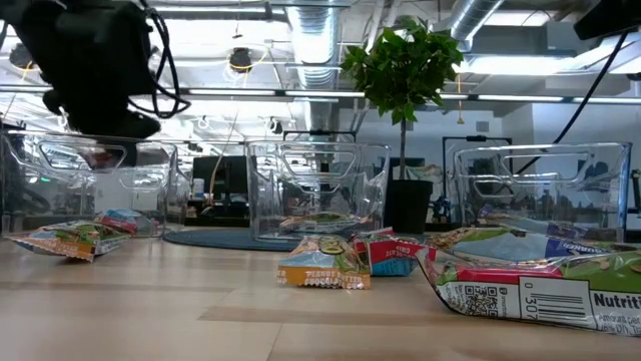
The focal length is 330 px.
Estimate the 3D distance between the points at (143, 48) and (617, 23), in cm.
40.1
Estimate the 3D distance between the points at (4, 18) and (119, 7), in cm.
12.3
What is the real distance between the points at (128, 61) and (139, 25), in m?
0.042
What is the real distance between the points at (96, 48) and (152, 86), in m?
0.132
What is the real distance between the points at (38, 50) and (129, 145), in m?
0.126
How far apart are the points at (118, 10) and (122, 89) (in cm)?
10.9
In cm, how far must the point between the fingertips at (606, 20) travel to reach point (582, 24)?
1.6
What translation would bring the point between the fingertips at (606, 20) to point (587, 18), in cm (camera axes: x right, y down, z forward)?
0.2, -0.8, 1.5
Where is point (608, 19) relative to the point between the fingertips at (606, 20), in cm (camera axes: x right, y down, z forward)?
1.3, -0.7, 1.4
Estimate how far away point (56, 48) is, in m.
0.344
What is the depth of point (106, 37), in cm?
31.1
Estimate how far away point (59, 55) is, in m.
0.349
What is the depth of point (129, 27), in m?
0.334
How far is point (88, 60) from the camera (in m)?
0.335
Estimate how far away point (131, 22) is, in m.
0.336
